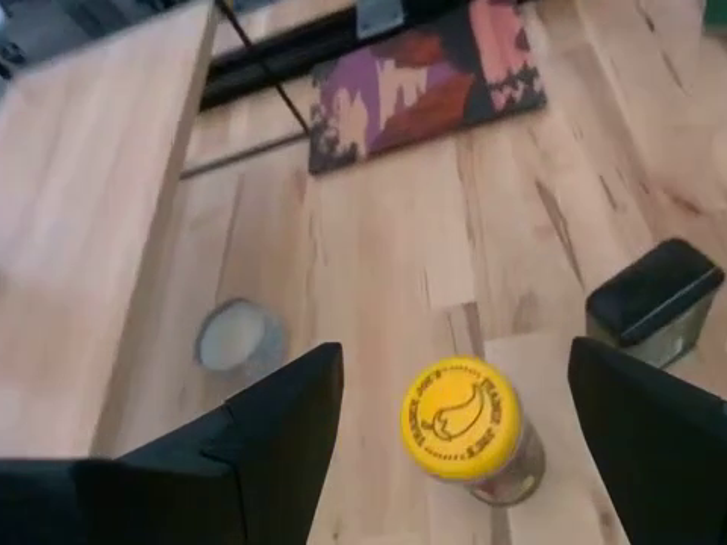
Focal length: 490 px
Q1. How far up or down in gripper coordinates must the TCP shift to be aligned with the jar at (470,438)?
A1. Move the gripper 6.5 centimetres down.

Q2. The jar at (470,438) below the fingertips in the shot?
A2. Yes.

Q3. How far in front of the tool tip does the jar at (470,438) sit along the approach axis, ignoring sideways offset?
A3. 5.7 centimetres along the approach axis.

